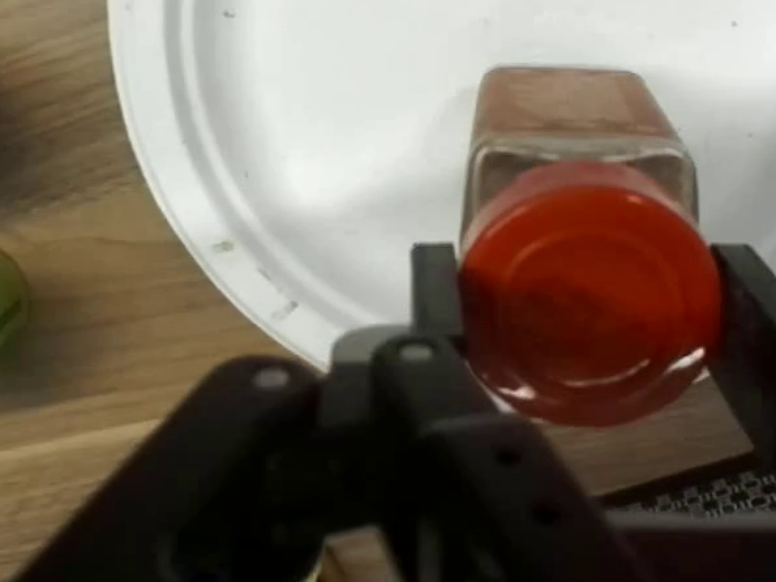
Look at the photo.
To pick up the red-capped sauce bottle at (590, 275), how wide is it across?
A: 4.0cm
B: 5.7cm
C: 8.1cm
A
